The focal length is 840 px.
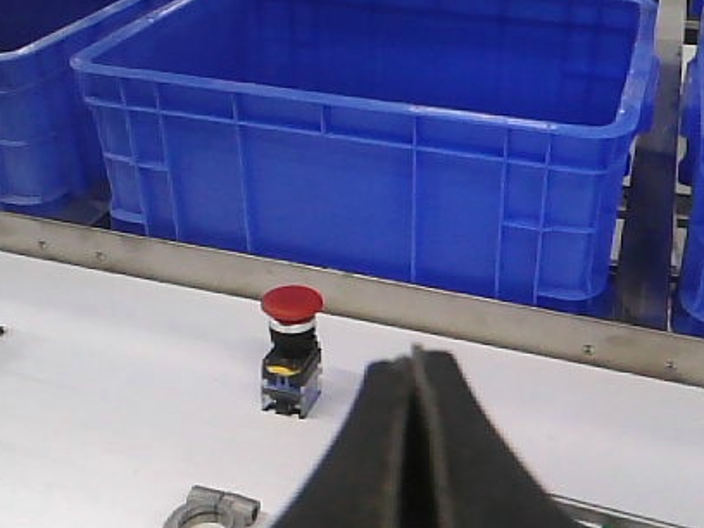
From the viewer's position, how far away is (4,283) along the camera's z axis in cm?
71.3

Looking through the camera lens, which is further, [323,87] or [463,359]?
[323,87]

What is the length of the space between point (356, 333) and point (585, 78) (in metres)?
0.343

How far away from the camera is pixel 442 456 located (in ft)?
0.290

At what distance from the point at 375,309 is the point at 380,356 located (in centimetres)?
4.8

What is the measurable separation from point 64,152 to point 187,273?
0.156 meters

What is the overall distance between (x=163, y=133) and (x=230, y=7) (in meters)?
0.233

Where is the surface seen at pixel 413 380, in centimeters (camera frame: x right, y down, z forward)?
(0.8, 1.4, 10.5)

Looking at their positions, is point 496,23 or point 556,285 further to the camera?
point 496,23

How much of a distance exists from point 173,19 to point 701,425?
538mm

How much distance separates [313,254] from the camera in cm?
66.0

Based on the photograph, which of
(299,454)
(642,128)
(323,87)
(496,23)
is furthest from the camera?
(323,87)

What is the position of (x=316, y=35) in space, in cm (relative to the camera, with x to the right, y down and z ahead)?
(-3.7, -23.7, 86.5)

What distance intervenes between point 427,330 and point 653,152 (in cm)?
28.5

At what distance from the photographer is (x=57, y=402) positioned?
0.567 meters

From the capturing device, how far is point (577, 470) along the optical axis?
0.500 m

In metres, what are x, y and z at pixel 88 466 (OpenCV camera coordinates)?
(-0.150, 0.115, 0.512)

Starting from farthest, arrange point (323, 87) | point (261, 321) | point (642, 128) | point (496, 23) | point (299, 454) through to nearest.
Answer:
point (323, 87)
point (496, 23)
point (261, 321)
point (642, 128)
point (299, 454)

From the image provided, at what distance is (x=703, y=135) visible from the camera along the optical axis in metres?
0.510

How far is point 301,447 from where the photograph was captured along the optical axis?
524mm

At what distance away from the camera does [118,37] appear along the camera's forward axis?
69.3cm

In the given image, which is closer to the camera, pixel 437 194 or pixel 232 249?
pixel 437 194

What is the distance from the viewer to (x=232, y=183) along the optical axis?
0.652 m
